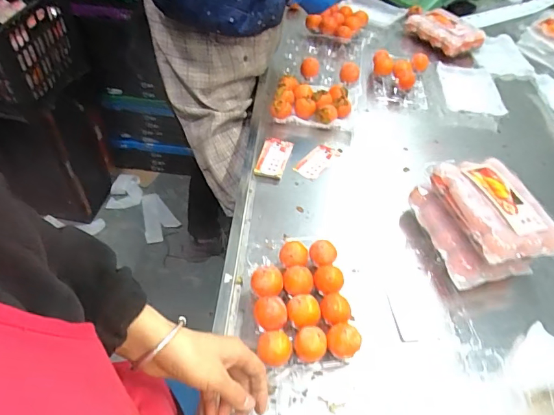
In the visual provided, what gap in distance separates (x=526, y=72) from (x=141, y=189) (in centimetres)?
142.1

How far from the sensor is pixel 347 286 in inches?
25.65

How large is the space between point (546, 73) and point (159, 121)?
129.4 cm

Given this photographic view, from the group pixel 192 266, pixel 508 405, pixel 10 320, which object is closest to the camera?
pixel 10 320

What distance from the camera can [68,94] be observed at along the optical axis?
4.676ft

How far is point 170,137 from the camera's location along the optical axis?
172.2 cm

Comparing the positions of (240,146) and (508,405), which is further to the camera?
(240,146)

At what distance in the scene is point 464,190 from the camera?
2.105ft

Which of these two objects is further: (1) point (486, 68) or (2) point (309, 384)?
(1) point (486, 68)

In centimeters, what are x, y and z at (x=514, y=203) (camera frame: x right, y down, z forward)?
(35.7, -0.6, 62.7)

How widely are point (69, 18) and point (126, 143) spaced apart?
56.5 cm

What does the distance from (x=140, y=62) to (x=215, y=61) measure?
0.570ft

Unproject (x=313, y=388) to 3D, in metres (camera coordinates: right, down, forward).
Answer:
(0.047, 0.233, 0.538)

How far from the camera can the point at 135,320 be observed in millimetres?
381

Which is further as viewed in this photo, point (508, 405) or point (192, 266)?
point (192, 266)

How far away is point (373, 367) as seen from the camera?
1.828 feet

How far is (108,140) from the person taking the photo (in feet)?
5.73

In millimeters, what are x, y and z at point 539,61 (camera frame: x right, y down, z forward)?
(697, -389, 1108)

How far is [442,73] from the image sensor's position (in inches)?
40.98

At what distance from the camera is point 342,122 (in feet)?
2.86

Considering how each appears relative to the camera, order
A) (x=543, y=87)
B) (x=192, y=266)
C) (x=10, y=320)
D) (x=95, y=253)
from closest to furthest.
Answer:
1. (x=10, y=320)
2. (x=95, y=253)
3. (x=543, y=87)
4. (x=192, y=266)

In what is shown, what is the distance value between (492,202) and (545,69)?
2.244 ft

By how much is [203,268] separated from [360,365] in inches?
42.46
